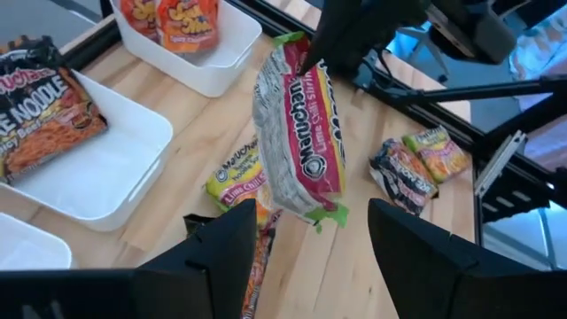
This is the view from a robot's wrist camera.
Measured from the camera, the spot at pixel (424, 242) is 3 inches away.
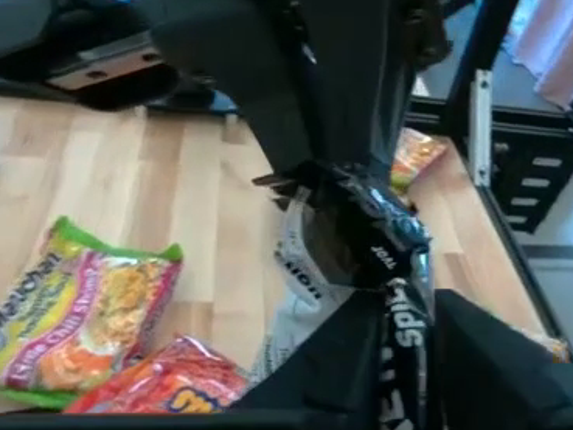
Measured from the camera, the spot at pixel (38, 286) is 16 inches away.
